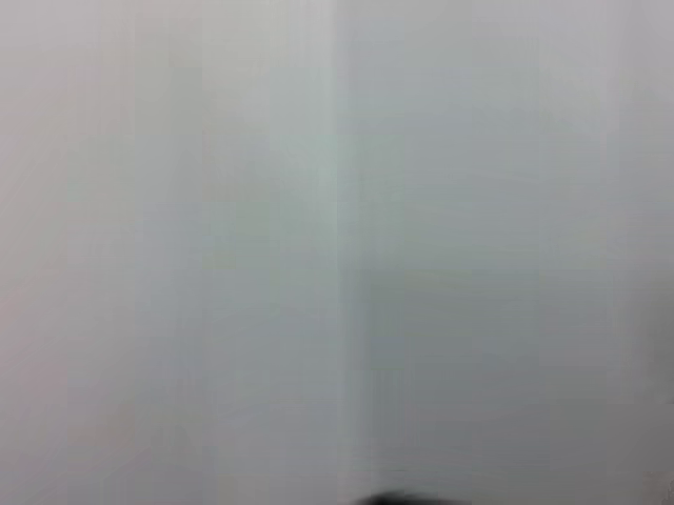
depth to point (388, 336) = 36.7 inches
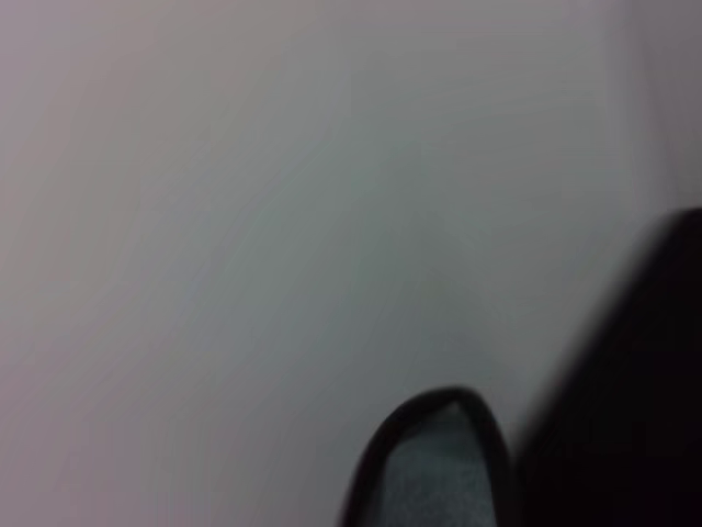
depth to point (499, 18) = 19.3 inches
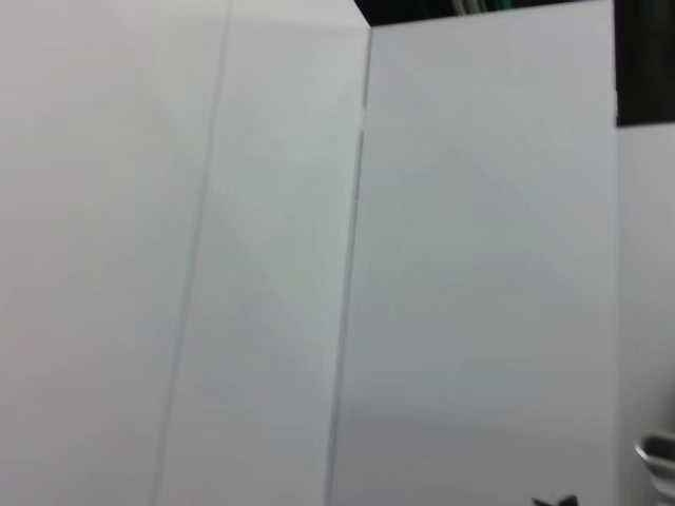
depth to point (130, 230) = 22.8 inches
